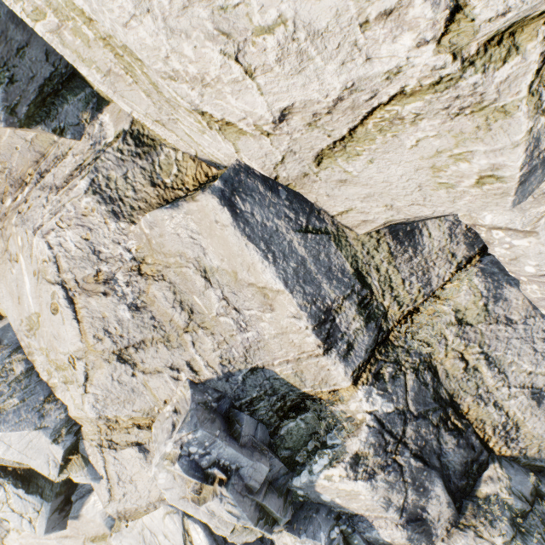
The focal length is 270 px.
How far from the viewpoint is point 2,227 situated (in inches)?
299

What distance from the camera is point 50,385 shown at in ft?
26.7

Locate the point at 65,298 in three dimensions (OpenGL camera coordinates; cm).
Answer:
(-520, -65, -686)

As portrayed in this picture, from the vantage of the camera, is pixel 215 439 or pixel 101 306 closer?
pixel 215 439

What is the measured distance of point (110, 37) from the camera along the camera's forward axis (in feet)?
13.8

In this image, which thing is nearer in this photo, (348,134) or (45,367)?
(348,134)

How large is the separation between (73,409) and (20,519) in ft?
14.0

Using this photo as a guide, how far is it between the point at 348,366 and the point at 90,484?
9.28 meters

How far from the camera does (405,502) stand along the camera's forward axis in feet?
22.1

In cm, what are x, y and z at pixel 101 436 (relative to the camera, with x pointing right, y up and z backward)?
(-491, -472, -784)

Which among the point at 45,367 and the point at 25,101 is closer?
the point at 25,101

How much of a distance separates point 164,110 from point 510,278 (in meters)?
8.23

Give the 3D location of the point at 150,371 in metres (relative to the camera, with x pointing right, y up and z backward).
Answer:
(-3.15, -2.56, -7.03)

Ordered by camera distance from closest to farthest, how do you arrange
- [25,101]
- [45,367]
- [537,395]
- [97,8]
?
[97,8] → [25,101] → [537,395] → [45,367]

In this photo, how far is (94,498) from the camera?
8.78 meters

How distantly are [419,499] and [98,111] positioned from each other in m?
12.1

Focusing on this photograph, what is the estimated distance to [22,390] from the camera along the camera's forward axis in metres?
8.10

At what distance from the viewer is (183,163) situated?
606cm

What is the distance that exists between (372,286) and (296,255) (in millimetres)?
2007

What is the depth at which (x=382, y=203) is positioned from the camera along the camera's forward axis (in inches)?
202

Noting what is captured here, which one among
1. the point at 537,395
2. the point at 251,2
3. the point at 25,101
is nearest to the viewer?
the point at 251,2

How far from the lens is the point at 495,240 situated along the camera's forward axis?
5926mm

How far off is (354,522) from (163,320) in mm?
7345
